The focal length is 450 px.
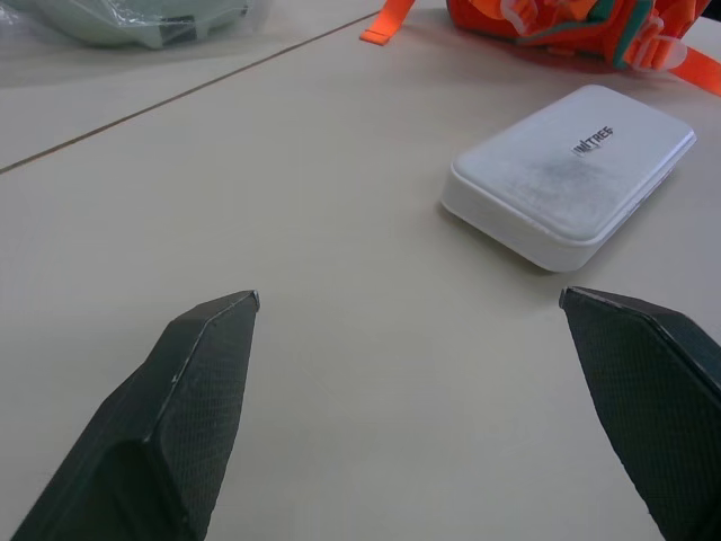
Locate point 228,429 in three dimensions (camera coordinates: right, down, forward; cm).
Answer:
(-2.3, 2.8, 7.8)

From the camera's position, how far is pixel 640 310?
0.075 meters

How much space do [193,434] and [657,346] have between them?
72mm

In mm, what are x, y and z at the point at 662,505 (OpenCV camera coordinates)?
(46, 36, 67)

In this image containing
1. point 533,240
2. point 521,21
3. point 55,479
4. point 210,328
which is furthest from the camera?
point 521,21

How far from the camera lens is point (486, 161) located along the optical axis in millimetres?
211

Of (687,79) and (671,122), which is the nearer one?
(671,122)

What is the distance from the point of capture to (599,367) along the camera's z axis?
85 mm

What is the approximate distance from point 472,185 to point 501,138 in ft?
0.147

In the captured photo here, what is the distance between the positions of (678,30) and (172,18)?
0.403 m

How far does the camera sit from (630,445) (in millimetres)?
75

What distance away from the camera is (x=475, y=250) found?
22.0 centimetres

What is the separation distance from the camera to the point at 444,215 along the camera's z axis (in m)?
0.237

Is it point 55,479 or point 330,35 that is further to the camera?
point 330,35

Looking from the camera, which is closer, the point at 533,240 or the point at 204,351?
the point at 204,351

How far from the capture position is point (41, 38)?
32.5 cm

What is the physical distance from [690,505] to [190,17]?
403 mm

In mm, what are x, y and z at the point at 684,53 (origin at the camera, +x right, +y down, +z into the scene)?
(274, -185, 371)

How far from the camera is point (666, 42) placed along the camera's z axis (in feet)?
1.181

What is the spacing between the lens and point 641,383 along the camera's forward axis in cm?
7.3

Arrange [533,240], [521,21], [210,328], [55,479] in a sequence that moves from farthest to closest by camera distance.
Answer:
[521,21], [533,240], [210,328], [55,479]

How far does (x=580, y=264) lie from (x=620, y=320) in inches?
5.11

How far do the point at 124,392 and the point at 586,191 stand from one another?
0.208 m
